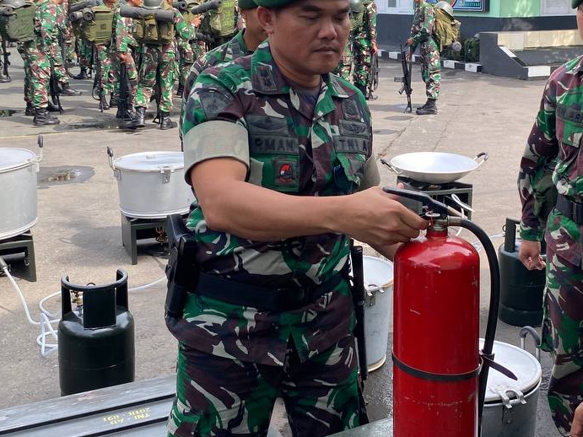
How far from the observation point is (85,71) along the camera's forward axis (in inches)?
755

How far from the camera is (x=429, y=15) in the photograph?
12.3 m

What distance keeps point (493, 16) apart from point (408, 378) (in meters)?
16.9

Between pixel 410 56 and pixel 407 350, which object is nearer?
pixel 407 350

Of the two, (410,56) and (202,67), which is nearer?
(202,67)

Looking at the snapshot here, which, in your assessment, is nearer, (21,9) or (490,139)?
(490,139)

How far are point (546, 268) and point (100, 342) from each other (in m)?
2.04

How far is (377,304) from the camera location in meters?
3.90

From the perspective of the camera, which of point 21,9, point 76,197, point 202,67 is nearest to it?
point 202,67

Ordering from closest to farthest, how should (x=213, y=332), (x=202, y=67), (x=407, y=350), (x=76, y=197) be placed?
(x=407, y=350)
(x=213, y=332)
(x=202, y=67)
(x=76, y=197)

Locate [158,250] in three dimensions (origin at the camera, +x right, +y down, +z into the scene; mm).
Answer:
(-1068, 248, 6380)

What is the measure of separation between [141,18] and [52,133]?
2140 millimetres

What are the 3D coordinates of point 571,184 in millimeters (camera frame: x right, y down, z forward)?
(1200, -144, 3166)

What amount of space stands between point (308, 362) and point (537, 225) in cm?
178

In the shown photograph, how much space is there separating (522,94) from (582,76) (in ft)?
37.1

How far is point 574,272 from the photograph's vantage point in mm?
3153

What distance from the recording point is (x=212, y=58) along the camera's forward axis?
4.57 meters

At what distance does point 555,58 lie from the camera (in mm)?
16439

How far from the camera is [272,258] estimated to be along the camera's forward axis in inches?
85.5

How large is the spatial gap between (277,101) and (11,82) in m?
17.1

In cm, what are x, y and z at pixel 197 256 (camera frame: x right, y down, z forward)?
(-27, 11, 224)

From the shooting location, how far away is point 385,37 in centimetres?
2068

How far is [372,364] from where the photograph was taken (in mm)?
4187
